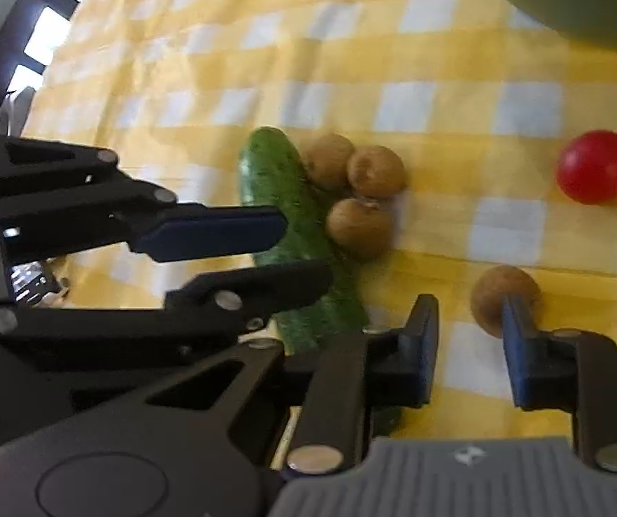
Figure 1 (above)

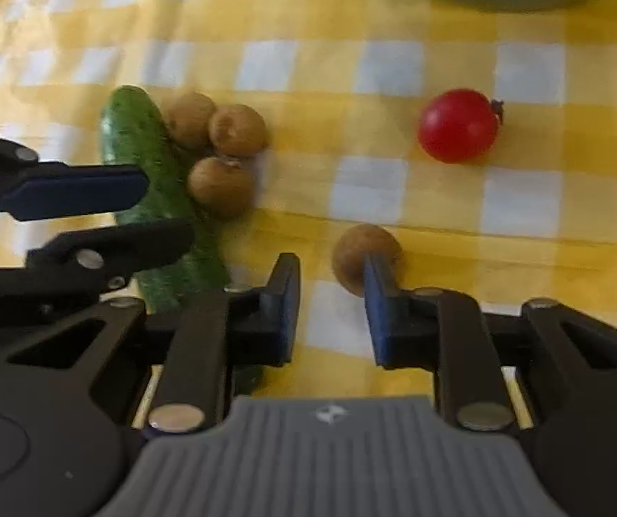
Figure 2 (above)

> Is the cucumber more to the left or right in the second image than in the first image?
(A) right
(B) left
(B) left
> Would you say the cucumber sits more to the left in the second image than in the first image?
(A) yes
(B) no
(A) yes
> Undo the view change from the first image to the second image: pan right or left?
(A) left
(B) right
(A) left
